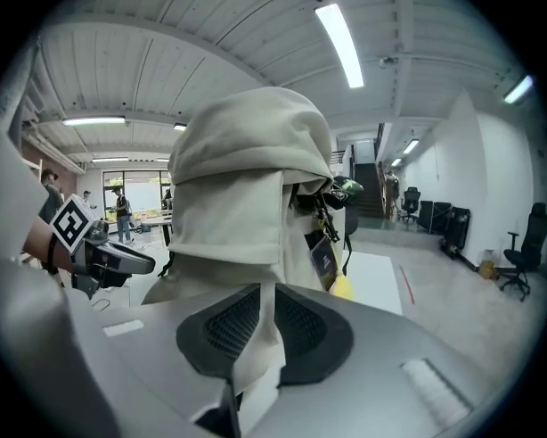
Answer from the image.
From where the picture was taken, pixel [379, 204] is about 423.1 cm away.
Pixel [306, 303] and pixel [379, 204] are 578.1 cm apart.
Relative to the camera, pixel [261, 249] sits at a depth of 12.6 cm.
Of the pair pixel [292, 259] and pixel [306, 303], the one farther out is pixel [292, 259].
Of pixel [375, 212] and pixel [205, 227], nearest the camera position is pixel [205, 227].
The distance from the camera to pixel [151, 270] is 17.6 cm.
